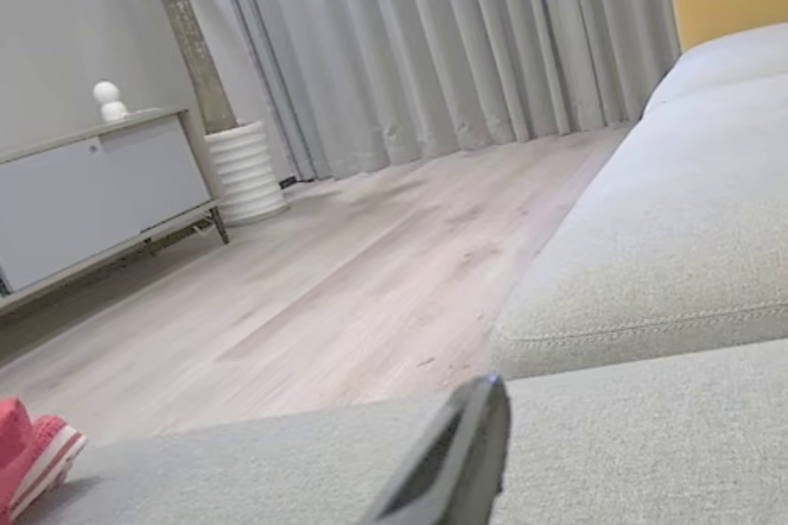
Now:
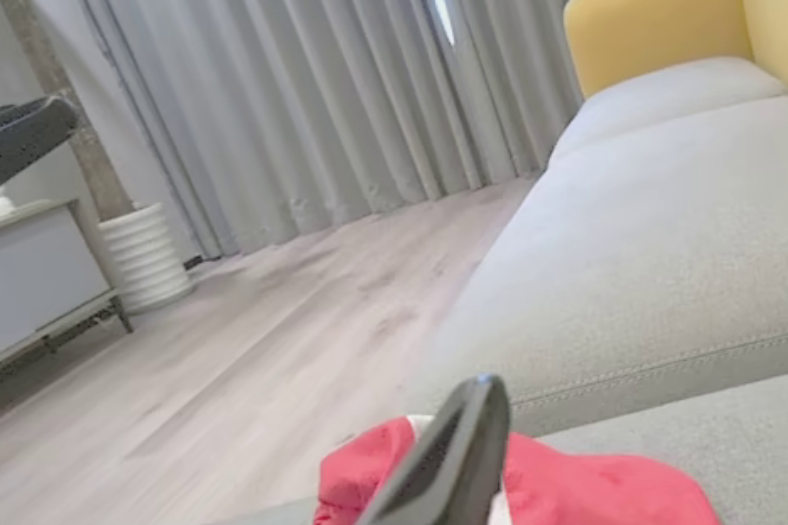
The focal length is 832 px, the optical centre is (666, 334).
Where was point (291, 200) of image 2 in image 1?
[385, 129]
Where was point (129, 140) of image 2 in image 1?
[237, 58]
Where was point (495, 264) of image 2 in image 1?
[595, 199]
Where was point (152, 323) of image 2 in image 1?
[247, 236]
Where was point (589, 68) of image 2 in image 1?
[689, 21]
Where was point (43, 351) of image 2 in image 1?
[143, 254]
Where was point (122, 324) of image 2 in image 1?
[219, 235]
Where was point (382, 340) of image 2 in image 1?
[465, 272]
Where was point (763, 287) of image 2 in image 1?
out of view
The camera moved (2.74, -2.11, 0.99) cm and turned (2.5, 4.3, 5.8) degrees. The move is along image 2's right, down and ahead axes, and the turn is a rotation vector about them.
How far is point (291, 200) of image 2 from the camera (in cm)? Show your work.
Match in image 1: (385, 129)
Lens distortion: small
With the camera's turn undone = (385, 129) rotated by (-2.5, -4.3, -5.8) degrees = (298, 195)
Shift in x = 298 − 291 = 7 px, too small to triangulate
Depth ≈ 376.1 cm
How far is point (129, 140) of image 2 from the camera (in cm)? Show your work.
Match in image 1: (237, 58)
Lens distortion: small
With the camera's turn undone = (237, 58) rotated by (-2.5, -4.3, -5.8) degrees = (136, 136)
Shift in x = 136 − 129 = 7 px, too small to triangulate
Depth ≈ 347.0 cm
